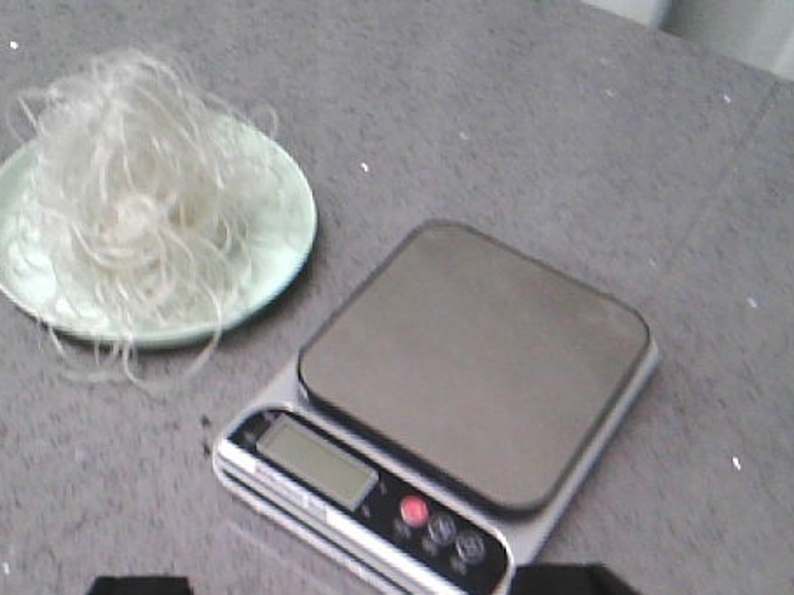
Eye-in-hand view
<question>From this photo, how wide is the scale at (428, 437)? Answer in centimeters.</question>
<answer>14.0cm</answer>
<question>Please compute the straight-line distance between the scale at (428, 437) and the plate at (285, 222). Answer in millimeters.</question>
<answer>I get 174mm.</answer>
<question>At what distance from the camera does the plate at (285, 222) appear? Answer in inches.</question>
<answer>Somewhere near 19.5in.</answer>
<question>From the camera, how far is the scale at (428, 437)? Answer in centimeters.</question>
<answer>38.8cm.</answer>
